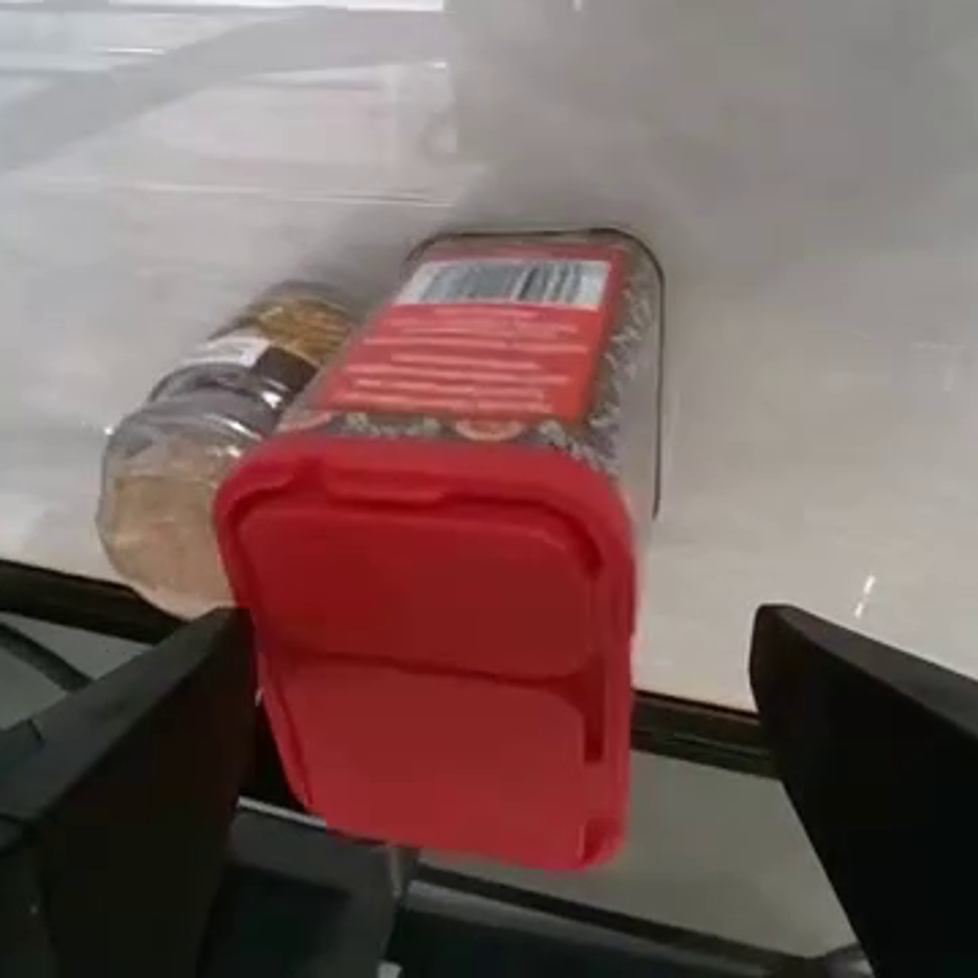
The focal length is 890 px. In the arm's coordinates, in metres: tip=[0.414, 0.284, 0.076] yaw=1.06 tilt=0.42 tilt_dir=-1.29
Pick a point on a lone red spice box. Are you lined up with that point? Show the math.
Lone red spice box: pixel (449, 588)
Going straight down, the gripper lands at: (515, 640)
Offset right in the image ~ -0.007 m
Offset up in the image ~ 0.014 m
Image right, in the arm's axes = (cos(yaw), sin(yaw)) = (cos(1.06), sin(1.06)) = (0.489, 0.872)
Image up, in the arm's axes = (-sin(yaw), cos(yaw)) = (-0.872, 0.489)
Move = offset right * image right + offset up * image up = -0.007 * (0.489, 0.872) + 0.014 * (-0.872, 0.489) = (-0.016, 0.001) m
Target = tip + move = (0.414, 0.284) + (-0.016, 0.001) = (0.398, 0.285) m
Distance to move = sqrt((-0.016)**2 + 0.001**2) = 0.016 m
Lined up (within 0.02 m)? 0.016 < 0.02, so yes
